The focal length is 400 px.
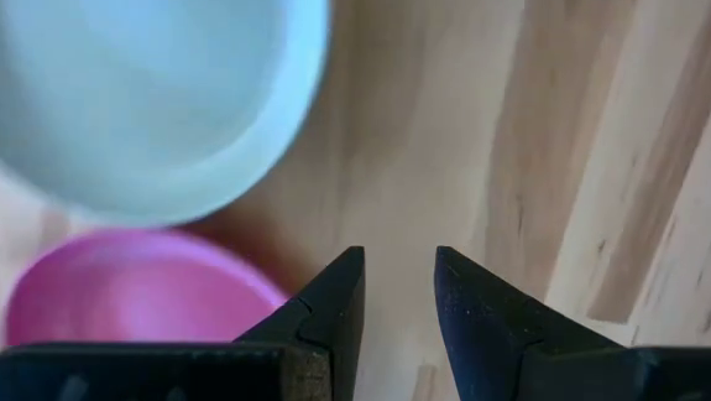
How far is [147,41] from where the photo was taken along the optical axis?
191mm

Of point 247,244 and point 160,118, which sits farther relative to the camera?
point 247,244

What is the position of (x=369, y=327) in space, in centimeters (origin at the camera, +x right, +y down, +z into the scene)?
(0.8, 7.1, 22.7)

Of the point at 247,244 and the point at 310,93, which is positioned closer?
the point at 310,93

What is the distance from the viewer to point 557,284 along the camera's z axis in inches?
7.95

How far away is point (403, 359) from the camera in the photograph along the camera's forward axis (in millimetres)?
230

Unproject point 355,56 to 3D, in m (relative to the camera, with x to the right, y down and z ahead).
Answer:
(0.000, -0.066, 0.182)

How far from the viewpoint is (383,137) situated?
0.192 meters

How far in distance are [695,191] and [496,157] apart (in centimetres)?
9.2

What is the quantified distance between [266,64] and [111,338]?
0.195 meters

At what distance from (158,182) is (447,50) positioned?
0.152 metres

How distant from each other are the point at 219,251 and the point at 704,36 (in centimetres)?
23.4

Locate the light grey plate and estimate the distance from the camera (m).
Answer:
(144, 81), 0.197 m

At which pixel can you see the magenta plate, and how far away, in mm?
[131,292], 237 mm

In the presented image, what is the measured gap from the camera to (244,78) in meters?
0.188

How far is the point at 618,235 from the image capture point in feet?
0.621

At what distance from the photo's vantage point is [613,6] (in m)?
0.160

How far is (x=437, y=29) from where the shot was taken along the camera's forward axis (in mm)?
173

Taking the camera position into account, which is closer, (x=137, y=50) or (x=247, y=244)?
(x=137, y=50)
